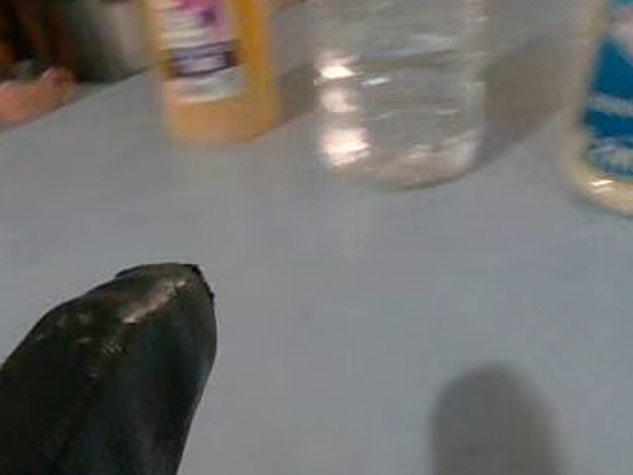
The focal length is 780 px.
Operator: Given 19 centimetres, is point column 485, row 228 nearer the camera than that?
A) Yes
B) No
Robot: B) No
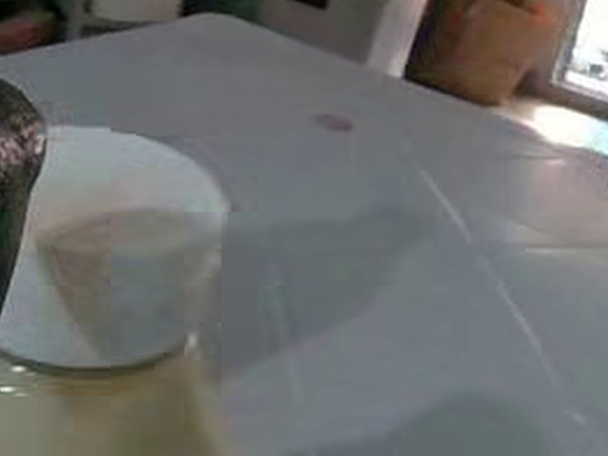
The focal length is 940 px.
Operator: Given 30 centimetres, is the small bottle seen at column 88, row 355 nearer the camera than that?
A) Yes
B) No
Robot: A) Yes
